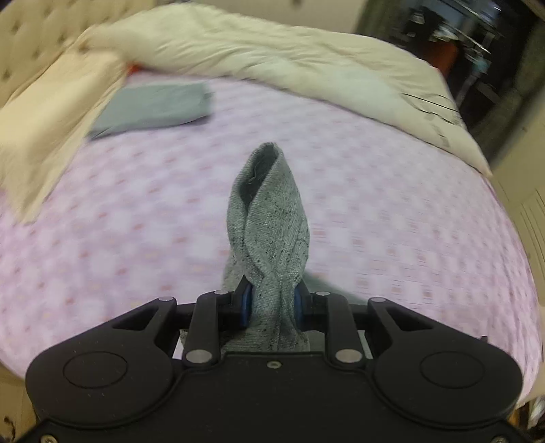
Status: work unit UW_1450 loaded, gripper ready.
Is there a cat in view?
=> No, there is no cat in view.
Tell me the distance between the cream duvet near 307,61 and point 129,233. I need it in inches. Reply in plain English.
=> Roughly 35.8 in.
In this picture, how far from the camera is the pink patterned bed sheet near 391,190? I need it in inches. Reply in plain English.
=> It's roughly 25.2 in from the lens.
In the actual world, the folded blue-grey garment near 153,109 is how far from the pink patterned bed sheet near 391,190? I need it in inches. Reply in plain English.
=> They're about 26.3 in apart.
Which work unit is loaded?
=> UW_1450
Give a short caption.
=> Gripper lifting grey fabric over a bed
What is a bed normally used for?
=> It is normally used for sleeping or resting.
